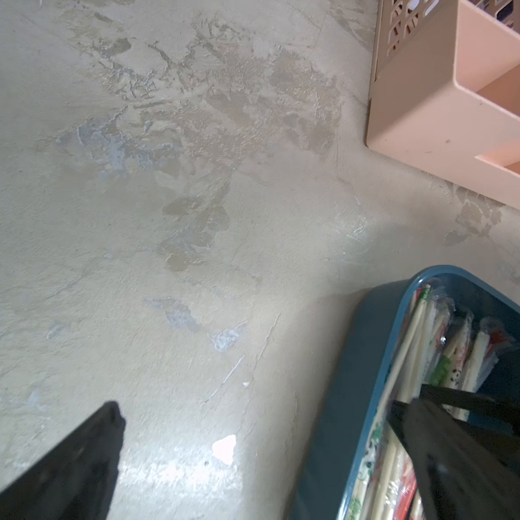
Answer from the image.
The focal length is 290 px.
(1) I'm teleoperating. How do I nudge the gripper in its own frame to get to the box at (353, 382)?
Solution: Right by 2.2 inches, down by 3.1 inches, forward by 3.2 inches.
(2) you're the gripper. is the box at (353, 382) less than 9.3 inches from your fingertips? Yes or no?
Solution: Yes.
